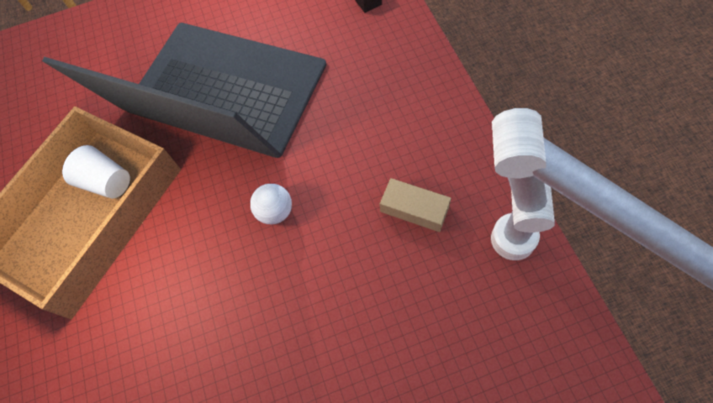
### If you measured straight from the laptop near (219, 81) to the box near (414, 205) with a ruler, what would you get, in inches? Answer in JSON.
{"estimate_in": 17.9}

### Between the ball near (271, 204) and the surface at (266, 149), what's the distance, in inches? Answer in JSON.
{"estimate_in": 4.2}

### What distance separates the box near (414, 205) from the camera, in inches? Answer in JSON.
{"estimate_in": 32.3}

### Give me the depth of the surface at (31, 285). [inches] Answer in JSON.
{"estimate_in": 33.4}

